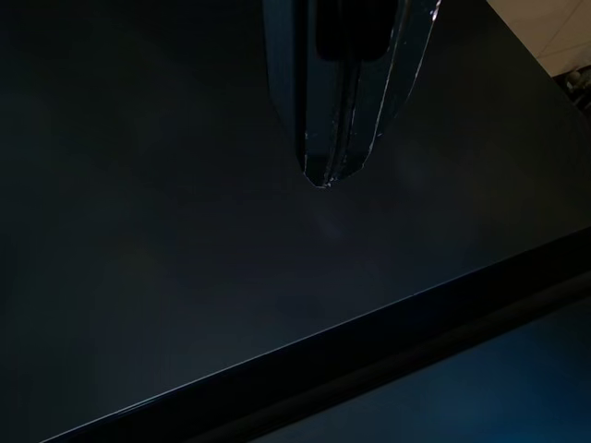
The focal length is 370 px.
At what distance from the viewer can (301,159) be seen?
8.8 cm

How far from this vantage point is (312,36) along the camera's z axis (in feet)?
0.209

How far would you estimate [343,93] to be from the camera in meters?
0.072

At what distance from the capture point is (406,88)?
0.074 m

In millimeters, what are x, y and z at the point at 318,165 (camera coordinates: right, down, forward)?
(5, -15, 87)

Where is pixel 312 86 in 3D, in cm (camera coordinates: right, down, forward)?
(0.3, -2.8, 7.1)

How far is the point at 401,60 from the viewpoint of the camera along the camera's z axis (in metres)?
0.069

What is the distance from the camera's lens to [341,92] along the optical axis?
7.2 cm

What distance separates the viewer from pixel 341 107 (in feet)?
0.246

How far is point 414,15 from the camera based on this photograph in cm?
6.4

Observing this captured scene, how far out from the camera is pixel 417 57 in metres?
0.070

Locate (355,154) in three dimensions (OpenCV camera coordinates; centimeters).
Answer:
(1.4, -1.7, 8.5)
